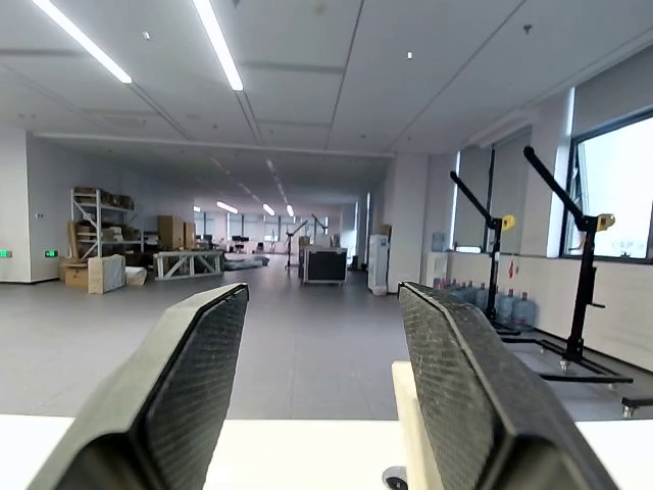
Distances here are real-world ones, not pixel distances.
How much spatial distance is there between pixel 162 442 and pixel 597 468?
0.253 ft

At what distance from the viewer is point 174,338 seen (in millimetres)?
65

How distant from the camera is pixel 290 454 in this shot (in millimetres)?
424

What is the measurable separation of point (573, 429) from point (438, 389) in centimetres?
2.6

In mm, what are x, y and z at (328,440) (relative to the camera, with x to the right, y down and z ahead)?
(3, 254, 456)

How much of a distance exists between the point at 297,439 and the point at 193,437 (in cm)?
44.5

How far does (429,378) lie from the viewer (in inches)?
3.14

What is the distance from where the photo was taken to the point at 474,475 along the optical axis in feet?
0.20

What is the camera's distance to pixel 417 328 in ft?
0.28

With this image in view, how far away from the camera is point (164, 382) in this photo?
59 millimetres

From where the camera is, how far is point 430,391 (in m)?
0.08

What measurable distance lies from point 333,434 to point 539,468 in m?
0.47

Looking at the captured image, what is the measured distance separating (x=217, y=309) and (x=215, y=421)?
2.9 cm

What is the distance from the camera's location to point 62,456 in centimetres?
5.1

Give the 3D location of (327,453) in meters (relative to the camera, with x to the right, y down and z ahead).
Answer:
(0.001, 0.256, 0.428)

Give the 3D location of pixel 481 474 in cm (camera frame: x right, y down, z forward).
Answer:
(3.0, 4.0, 6.1)

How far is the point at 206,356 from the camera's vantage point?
7.2cm
